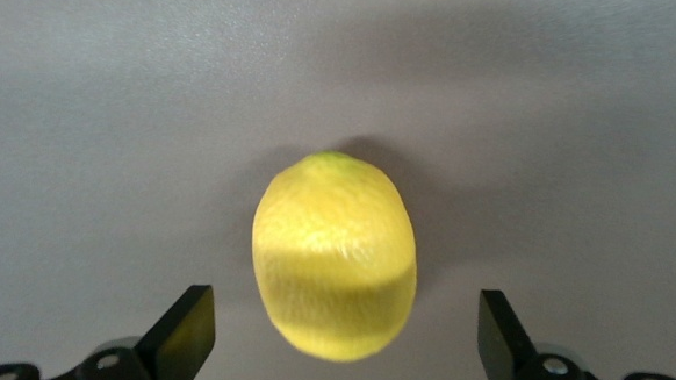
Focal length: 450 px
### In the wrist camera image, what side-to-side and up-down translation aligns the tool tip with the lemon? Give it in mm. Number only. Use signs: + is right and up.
[-3, 29]

